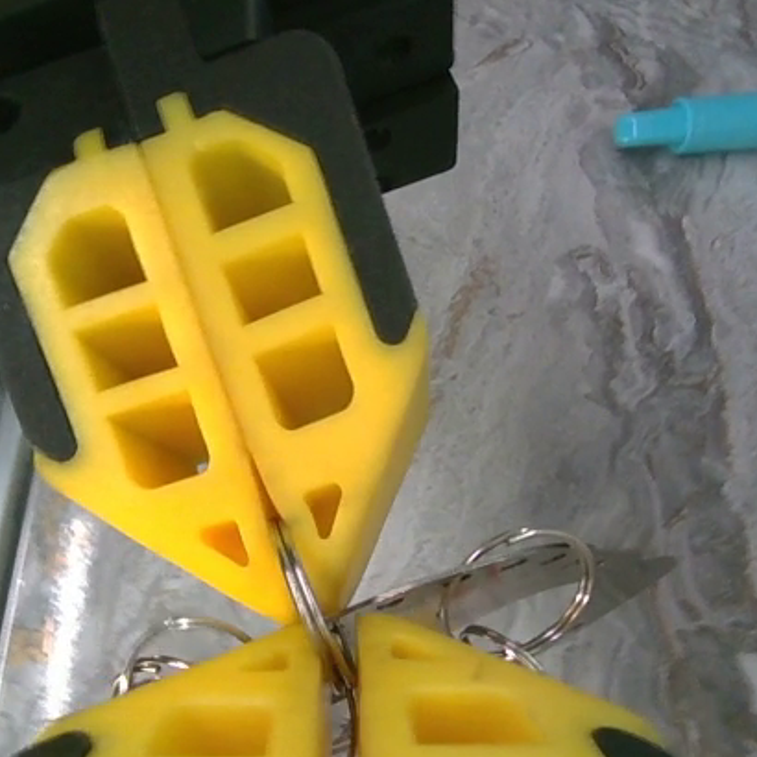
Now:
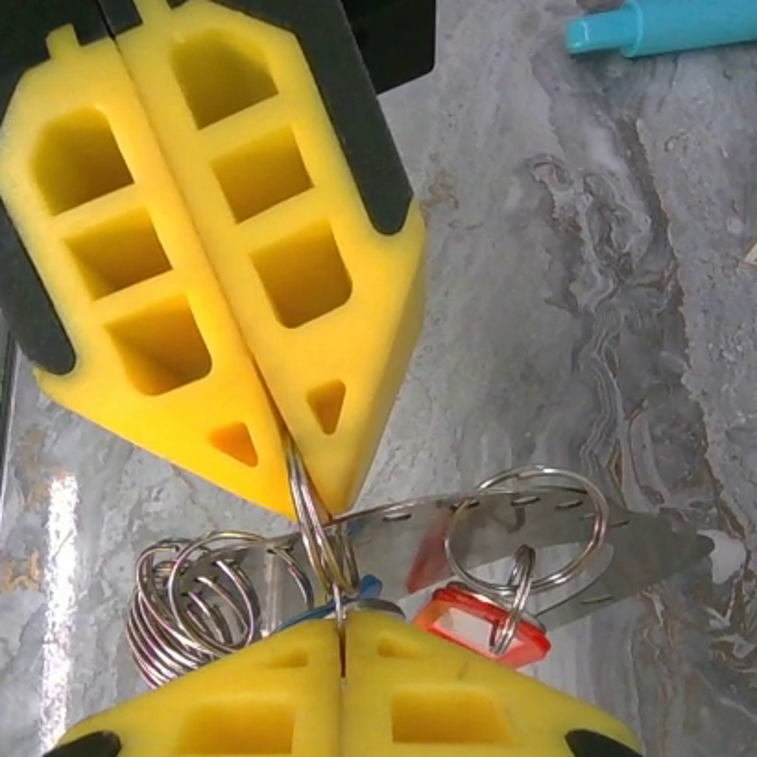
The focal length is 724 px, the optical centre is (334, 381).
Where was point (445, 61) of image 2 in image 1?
[492, 149]
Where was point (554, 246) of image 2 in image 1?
[595, 340]
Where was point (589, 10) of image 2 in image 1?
[638, 105]
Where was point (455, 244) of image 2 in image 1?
[494, 332]
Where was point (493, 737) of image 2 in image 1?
on the gripper
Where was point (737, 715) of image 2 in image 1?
out of view
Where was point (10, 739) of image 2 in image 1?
out of view
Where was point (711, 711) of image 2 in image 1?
out of view
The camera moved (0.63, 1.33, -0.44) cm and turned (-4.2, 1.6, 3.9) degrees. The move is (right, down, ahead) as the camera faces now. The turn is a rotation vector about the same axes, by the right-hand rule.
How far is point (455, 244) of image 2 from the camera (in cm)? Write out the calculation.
Match in image 1: (494, 332)
Lens distortion: small
Corrected for the turn = (494, 332) rotated by (4.2, -1.6, -3.9) degrees = (469, 269)
Shift in y = 269 - 244 = 25 px
Pixels from centre = 269 - 381 = -112 px
Depth = (focal length × move down - pixels from centre × move ahead) / shift = (724 × 1.33 - (-112) × (-0.44)) / 25 = (962.92 - 49.28) / 25 = 913.64 / 25 = 36.5 cm
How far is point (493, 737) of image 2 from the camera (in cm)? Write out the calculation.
Match in image 1: it moves with the camera, so can't triangulate
Depth by eye ≈ 6.9 cm
